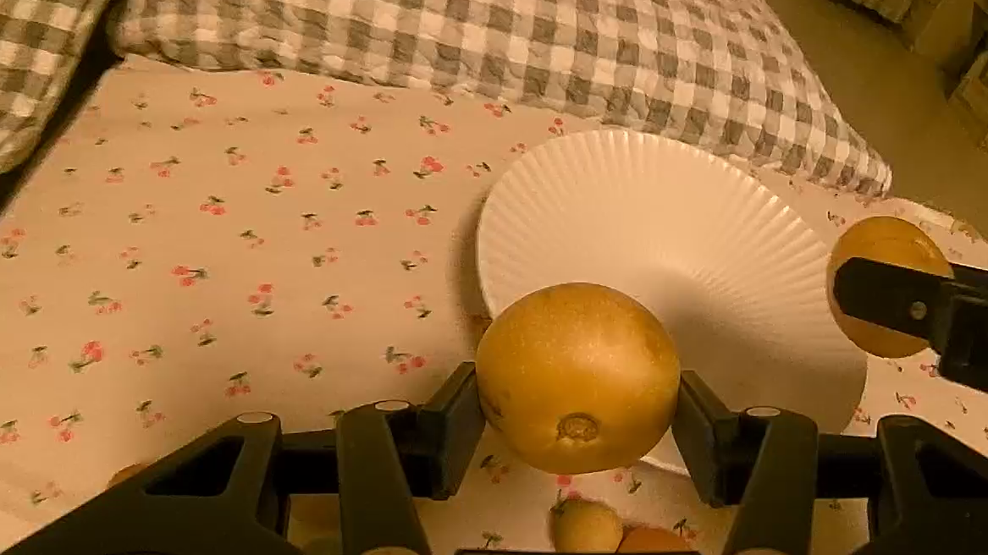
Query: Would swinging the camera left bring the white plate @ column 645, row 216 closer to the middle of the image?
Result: no
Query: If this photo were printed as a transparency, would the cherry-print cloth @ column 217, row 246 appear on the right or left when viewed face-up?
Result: left
